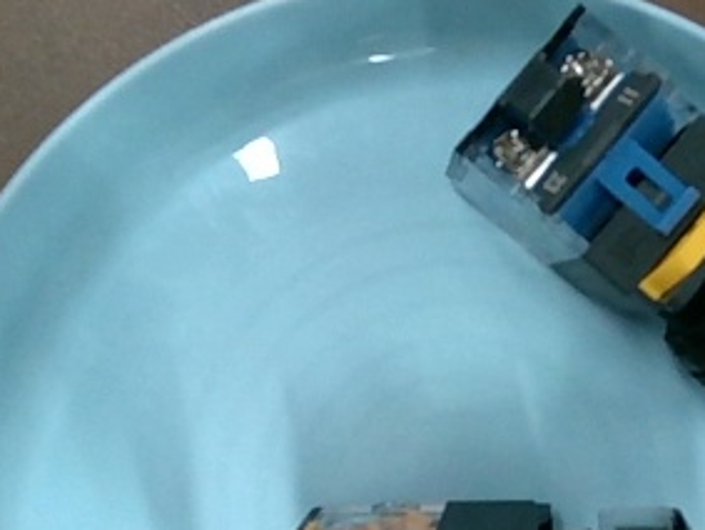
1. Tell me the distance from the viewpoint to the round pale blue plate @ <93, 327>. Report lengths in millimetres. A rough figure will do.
Depth: 182 mm.
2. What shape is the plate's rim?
Round and curved
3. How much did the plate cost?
I can't tell the plate's price from a photo.
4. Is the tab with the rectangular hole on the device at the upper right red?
No, the tab with the rectangular hole is blue.
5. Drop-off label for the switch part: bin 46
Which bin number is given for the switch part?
The label gives bin 46 for the switch part.
